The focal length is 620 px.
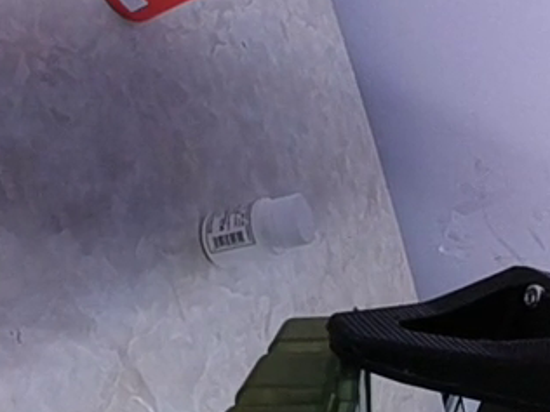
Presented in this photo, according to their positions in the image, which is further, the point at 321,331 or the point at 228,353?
the point at 228,353

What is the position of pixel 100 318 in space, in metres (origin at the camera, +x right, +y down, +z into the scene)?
(-0.078, 0.051, 0.266)

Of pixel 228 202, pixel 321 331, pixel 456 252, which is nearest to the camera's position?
pixel 321 331

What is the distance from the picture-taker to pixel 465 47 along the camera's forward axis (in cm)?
72.4

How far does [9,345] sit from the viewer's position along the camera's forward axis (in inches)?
8.61

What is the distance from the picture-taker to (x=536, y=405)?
0.115m

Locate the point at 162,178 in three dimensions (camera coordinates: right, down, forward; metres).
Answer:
(-0.062, -0.015, 0.335)

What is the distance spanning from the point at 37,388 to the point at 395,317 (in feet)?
0.530

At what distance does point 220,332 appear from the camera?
1.134 feet

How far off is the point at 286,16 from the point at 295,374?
0.499 m

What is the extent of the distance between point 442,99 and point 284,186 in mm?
365

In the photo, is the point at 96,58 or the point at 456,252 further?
the point at 456,252

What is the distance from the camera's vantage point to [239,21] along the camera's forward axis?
1.540ft

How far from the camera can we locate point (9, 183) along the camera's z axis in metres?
0.238

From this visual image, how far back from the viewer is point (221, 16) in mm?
445

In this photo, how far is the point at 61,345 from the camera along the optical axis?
0.243m

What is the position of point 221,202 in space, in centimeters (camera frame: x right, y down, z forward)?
(-3.3, -0.2, 38.2)

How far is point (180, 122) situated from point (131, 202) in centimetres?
7.6

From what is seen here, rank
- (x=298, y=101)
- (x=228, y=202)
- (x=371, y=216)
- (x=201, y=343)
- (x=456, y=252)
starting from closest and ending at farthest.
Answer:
1. (x=201, y=343)
2. (x=228, y=202)
3. (x=298, y=101)
4. (x=371, y=216)
5. (x=456, y=252)

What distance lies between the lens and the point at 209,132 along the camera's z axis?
1.283 ft

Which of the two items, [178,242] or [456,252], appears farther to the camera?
[456,252]

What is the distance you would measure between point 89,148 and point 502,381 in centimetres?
22.8

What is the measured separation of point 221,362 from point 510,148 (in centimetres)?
51.9
